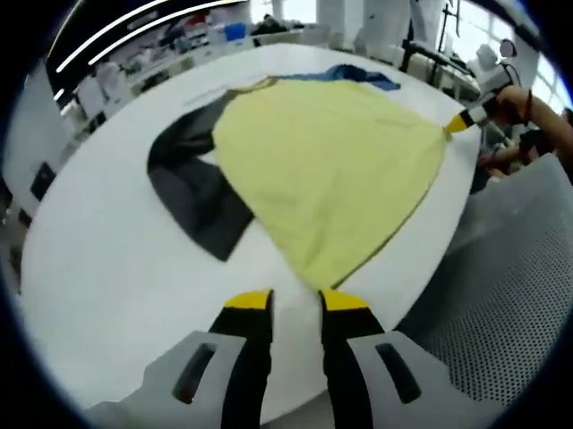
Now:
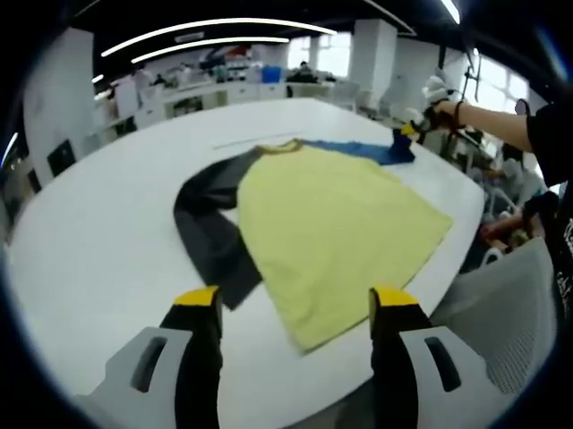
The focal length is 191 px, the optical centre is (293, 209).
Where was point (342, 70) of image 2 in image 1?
[310, 15]
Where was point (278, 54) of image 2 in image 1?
[240, 13]
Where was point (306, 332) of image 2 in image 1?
[317, 269]
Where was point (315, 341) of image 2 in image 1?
[330, 280]
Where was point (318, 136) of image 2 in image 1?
[293, 71]
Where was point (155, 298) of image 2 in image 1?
[143, 272]
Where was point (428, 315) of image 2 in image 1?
[450, 235]
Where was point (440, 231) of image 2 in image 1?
[442, 147]
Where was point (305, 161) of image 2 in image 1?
[282, 92]
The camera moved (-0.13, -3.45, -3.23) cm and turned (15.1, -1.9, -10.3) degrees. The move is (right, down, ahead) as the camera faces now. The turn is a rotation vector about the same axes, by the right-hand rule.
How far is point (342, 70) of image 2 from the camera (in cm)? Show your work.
Same point in image 1: (310, 15)
Lens distortion: too large to triangulate
Depth by eye ≈ 390.4 cm
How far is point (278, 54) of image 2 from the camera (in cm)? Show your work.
Same point in image 1: (240, 13)
Lens distortion: too large to triangulate
Depth by eye ≈ 438.3 cm
